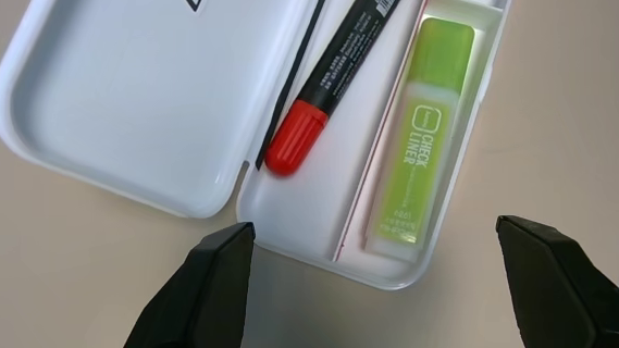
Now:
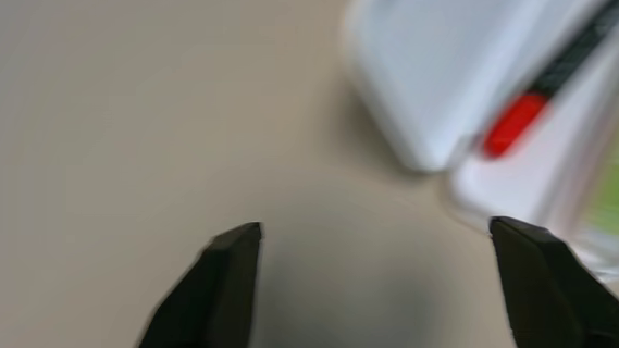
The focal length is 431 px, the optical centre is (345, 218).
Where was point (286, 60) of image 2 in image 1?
hidden
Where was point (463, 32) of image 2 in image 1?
[205, 55]
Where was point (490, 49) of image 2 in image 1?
[254, 59]
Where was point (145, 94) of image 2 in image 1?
out of view
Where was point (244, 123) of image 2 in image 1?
[8, 186]
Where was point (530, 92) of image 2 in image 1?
[307, 100]
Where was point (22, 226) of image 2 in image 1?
out of view
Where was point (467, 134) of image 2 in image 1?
[250, 158]
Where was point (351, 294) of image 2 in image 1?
out of view
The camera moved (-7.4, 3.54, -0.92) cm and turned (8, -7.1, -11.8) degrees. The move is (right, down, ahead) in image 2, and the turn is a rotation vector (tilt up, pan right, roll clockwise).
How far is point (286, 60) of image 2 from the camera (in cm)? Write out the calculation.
In image 1: hidden, so can't triangulate
Depth by eye: about 23.9 cm
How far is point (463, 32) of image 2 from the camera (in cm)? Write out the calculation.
In image 1: (205, 55)
Lens distortion: small
Corrected for the turn = (205, 55) rotated by (-8, 7.1, 11.8) degrees = (294, 106)
Shift in x = 294 - 463 = -169 px
Pixels from centre = 294 - 345 = -51 px
Depth = (focal length * move right - pixels from centre * move ahead) / shift = (431 * (-7.4) - (-51) * (-0.92)) / (-169) = (-3189.4 - 46.92) / (-169) = -3236.32 / (-169) = 19.1 cm
